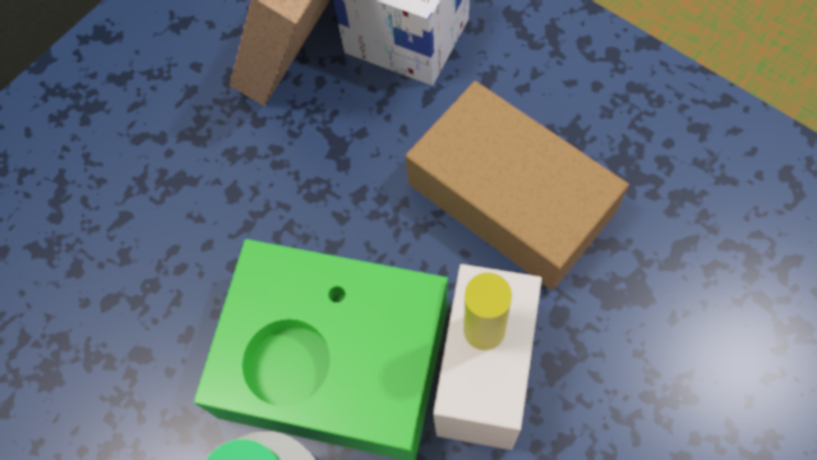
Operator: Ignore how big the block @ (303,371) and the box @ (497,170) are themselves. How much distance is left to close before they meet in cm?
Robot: 4
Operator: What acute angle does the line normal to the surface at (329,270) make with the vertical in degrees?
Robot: 0
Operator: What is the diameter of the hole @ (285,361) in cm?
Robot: 4
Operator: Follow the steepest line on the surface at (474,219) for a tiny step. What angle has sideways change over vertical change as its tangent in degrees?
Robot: 0
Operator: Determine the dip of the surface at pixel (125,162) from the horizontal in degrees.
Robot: 0
